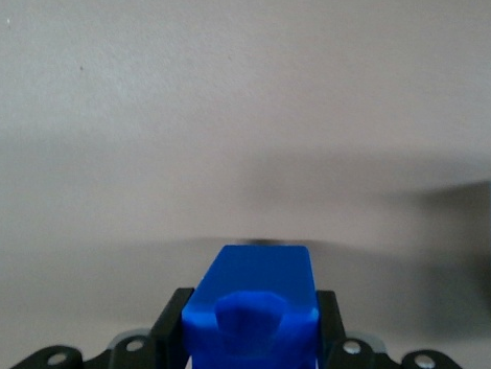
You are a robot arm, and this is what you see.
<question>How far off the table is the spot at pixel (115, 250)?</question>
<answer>Its height is 0.0 cm.</answer>
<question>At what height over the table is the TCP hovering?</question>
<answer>The tips are 7.9 cm up.</answer>
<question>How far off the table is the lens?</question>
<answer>The camera is at 22.8 cm.</answer>
